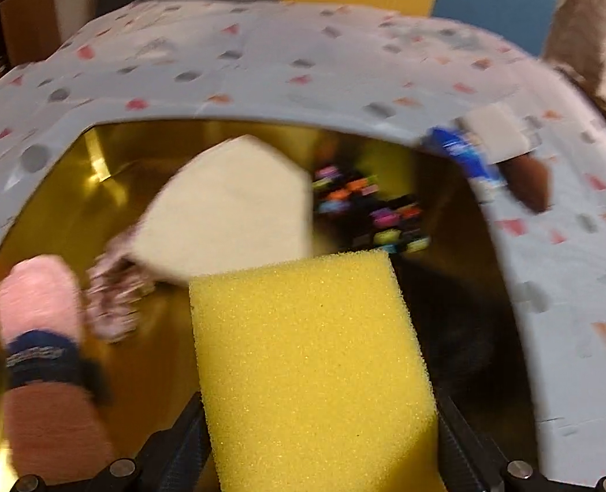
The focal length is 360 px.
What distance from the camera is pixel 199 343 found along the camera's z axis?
3.88 inches

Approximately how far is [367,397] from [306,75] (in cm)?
40.5

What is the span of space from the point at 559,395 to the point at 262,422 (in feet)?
0.70

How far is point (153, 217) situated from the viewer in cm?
16.7

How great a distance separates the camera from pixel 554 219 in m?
0.31

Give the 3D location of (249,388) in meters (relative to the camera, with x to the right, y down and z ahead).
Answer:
(-0.015, 0.039, 0.092)

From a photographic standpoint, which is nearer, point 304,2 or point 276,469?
point 276,469

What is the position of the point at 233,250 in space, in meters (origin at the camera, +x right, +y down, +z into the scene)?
(-0.036, 0.002, 0.182)

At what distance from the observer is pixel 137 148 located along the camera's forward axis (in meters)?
0.24

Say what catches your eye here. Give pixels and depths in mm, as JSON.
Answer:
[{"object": "yellow sponge", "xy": [322, 406], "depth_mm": 92}, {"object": "gold tray", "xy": [56, 175], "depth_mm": 191}]

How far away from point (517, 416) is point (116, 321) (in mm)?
204

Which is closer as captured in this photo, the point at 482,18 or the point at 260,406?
the point at 260,406

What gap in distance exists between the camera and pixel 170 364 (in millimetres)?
169

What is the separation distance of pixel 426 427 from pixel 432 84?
535 millimetres

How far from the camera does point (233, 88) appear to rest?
359 mm

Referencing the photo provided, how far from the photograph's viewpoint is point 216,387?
0.09 m

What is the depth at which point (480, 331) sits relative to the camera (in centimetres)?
15.6

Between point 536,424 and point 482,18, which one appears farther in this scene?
point 482,18
